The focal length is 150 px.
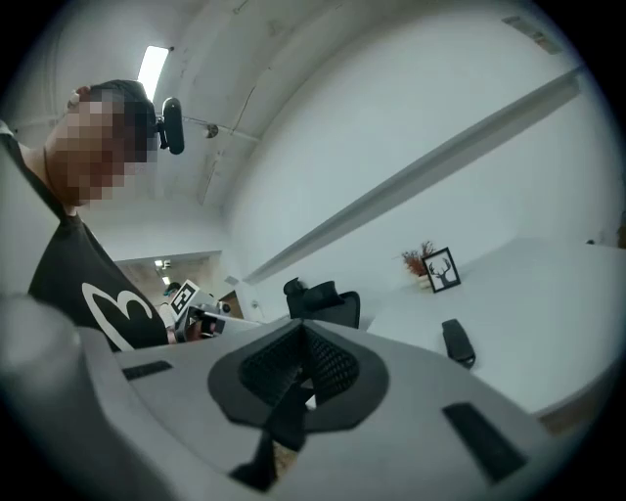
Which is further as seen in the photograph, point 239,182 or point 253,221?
point 239,182

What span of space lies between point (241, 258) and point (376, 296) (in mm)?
2028

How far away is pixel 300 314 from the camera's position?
56.39 inches

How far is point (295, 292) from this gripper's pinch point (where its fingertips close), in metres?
1.515

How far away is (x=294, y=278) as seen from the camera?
1.715m

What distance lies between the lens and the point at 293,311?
1543 mm

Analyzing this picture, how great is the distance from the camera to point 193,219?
218.0 centimetres

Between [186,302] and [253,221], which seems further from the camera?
[253,221]

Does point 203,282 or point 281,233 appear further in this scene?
point 203,282

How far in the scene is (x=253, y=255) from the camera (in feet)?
6.502

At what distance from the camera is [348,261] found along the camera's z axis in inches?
49.09

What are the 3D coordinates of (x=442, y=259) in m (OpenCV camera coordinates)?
(0.660, 0.052, 0.587)

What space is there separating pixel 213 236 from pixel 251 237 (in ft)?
3.210

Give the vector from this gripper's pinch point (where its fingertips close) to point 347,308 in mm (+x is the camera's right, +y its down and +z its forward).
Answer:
(244, 316, 759)

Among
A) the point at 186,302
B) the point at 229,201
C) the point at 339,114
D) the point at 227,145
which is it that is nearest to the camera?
the point at 186,302

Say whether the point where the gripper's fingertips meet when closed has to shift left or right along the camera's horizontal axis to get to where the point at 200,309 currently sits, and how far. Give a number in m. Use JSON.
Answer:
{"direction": "left", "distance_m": 0.168}

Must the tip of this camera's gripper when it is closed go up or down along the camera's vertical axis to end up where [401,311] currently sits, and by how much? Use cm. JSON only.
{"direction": "down", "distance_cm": 25.6}

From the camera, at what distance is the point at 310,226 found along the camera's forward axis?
129.4 centimetres

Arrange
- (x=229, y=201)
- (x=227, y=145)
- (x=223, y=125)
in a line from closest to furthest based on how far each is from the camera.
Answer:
(x=223, y=125)
(x=227, y=145)
(x=229, y=201)

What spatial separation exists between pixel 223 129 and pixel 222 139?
226mm

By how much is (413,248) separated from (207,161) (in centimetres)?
278.9

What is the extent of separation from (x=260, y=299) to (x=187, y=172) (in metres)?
2.402

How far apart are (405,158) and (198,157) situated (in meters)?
2.529

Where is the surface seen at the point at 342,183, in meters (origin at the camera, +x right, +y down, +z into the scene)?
(0.252, -0.499, 1.050)

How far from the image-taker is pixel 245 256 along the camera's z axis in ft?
7.034

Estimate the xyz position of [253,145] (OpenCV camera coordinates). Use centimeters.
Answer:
(-77.3, -144.6, 173.4)

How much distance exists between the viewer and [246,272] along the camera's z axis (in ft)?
7.151
